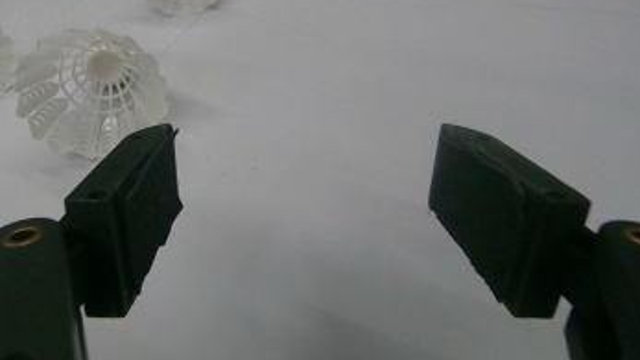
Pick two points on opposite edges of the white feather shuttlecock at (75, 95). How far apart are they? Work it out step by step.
Actual size ≈ 6.0 cm
Opposite edges: (30, 124), (144, 52)
Apparent size = √((144 − 30)² + (124 − 52)²) = 135 px
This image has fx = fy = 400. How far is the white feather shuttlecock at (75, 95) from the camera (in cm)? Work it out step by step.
Distance = focal length × actual size ÷ apparent size = 400 × 6.0 ÷ 135 = 17.8 cm
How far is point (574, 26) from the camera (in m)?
0.23
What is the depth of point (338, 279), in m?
0.14
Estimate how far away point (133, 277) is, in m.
0.07
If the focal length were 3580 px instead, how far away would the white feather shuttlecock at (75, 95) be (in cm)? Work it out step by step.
Distance = focal length × actual size ÷ apparent size = 3580 × 6.0 ÷ 135 = 159.1 cm
